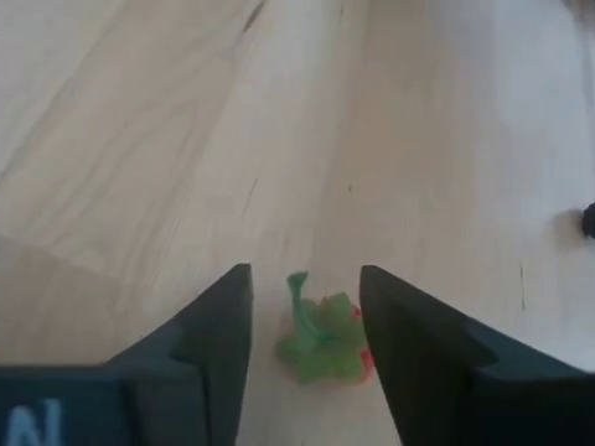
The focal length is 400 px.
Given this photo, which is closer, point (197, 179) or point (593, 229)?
point (197, 179)

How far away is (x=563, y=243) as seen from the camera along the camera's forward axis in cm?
21.6

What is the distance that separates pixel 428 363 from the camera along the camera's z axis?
0.075 m

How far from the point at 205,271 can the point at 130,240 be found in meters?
0.021

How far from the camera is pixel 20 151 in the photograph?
0.090 m

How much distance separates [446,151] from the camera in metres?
0.185

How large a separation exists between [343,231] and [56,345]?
0.092m

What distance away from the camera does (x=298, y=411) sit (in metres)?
0.109

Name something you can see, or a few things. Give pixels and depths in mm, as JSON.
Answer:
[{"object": "small strawberry", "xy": [322, 341], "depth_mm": 117}]

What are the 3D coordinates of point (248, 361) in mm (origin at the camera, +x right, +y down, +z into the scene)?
(-13, 36, 105)

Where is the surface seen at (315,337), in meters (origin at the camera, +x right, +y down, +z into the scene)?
(0.005, 0.033, 0.116)

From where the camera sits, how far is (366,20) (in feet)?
0.594

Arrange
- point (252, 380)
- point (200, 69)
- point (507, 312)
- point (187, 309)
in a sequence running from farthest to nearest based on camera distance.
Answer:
point (507, 312) > point (200, 69) > point (252, 380) > point (187, 309)

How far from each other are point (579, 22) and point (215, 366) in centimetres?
37.9

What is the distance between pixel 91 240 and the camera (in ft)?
0.297

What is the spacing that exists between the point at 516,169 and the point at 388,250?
10.7cm

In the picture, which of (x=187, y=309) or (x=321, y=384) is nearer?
(x=187, y=309)

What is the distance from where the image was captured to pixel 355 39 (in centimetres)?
17.3
